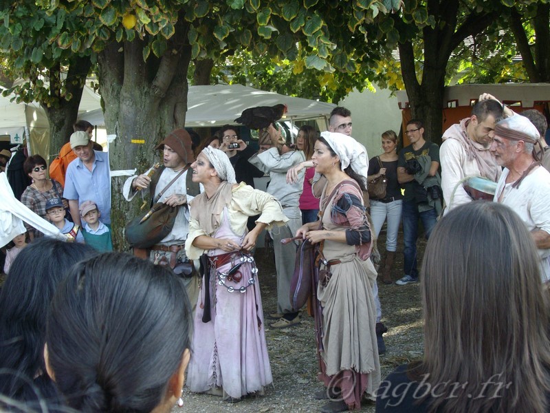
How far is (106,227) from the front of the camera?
659cm

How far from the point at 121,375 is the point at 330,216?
3119mm

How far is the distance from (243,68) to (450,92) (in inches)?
280

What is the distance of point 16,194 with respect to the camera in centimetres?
925

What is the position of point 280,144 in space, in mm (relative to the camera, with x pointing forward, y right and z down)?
(6848, 62, -655)

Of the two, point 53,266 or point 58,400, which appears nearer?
point 58,400

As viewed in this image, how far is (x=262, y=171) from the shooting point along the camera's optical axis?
23.5 feet

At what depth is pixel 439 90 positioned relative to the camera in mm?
10039

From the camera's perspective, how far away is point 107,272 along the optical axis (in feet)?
5.03

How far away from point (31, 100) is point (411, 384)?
9506 mm

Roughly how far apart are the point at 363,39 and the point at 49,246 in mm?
4989

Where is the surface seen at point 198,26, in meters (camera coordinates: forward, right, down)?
(5.68, -0.67, -1.57)

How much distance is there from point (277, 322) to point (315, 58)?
2.87 meters

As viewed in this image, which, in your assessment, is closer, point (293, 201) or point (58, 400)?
point (58, 400)

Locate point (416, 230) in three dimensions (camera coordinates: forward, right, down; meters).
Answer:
(8.08, 1.76, 0.29)

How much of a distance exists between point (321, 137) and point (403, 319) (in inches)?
118

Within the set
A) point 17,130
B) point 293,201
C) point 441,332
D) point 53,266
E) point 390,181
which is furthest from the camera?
point 17,130

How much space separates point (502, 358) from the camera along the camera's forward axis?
67.0 inches

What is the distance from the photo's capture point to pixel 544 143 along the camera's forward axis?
15.7ft

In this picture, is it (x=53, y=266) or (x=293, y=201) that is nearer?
(x=53, y=266)

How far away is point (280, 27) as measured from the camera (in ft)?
17.7

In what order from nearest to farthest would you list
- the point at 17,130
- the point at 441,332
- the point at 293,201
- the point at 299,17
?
1. the point at 441,332
2. the point at 299,17
3. the point at 293,201
4. the point at 17,130

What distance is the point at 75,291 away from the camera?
59.5 inches
